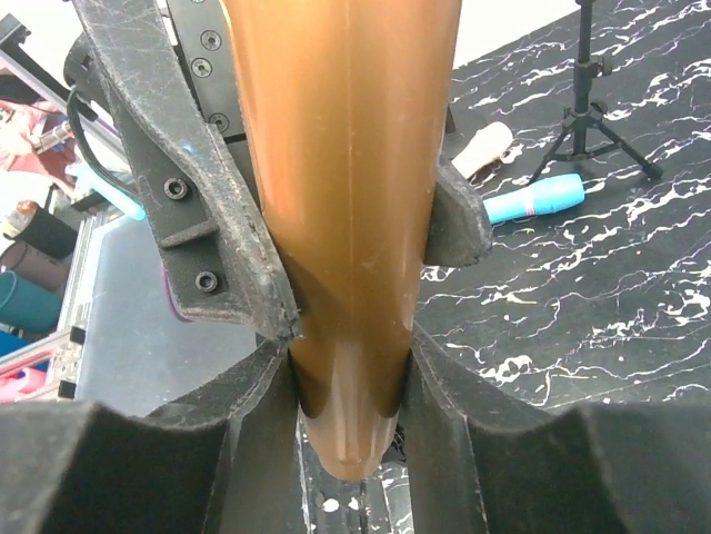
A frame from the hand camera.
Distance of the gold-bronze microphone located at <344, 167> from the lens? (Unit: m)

0.070 m

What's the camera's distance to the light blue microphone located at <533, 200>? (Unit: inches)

21.6 in

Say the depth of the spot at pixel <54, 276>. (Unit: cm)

190.6 cm

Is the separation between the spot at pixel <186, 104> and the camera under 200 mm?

yep

